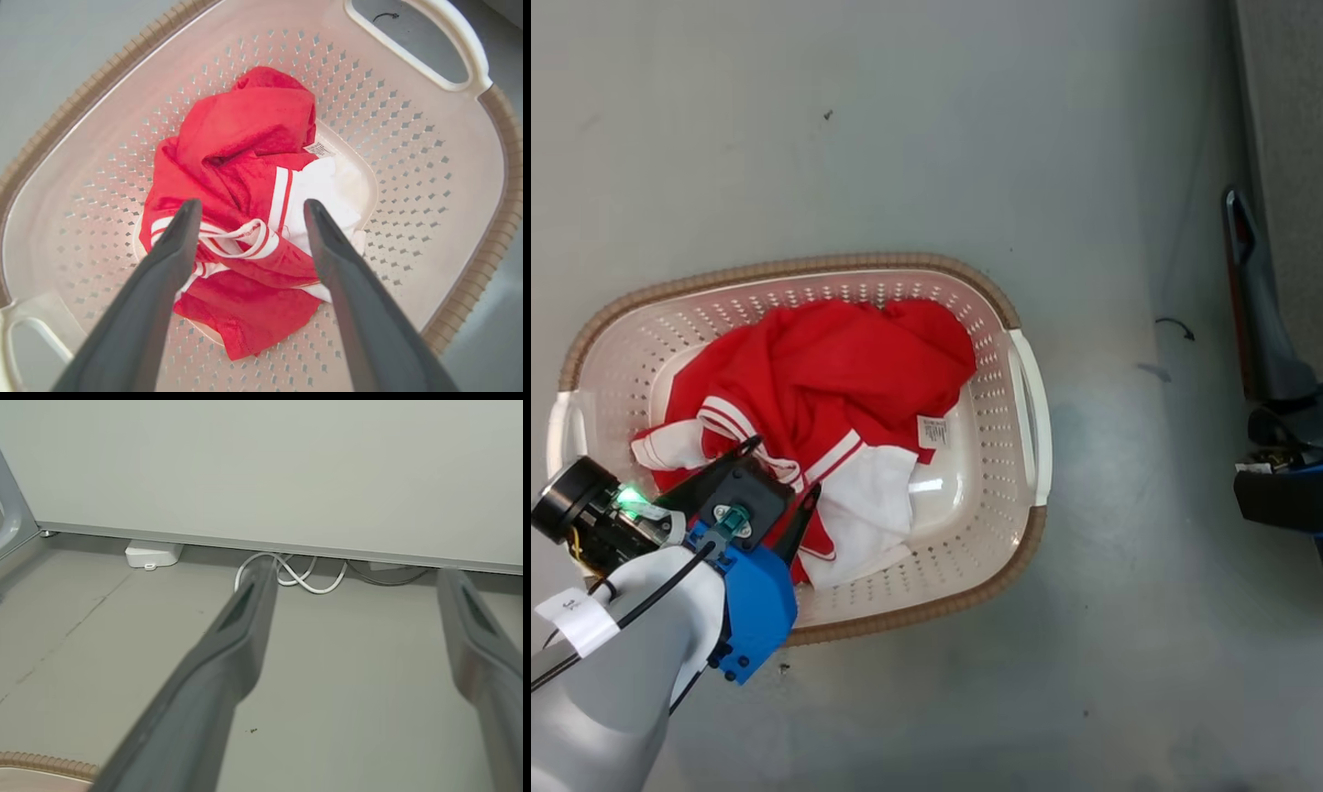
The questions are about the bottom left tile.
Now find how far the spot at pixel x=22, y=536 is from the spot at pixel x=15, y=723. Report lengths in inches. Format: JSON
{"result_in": 15.4}
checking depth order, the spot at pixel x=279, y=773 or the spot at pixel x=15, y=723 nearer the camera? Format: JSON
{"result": "spot at pixel x=279, y=773"}
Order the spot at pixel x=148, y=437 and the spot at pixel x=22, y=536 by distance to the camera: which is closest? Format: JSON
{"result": "spot at pixel x=148, y=437"}
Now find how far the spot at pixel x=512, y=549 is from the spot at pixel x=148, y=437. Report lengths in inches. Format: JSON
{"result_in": 23.6}
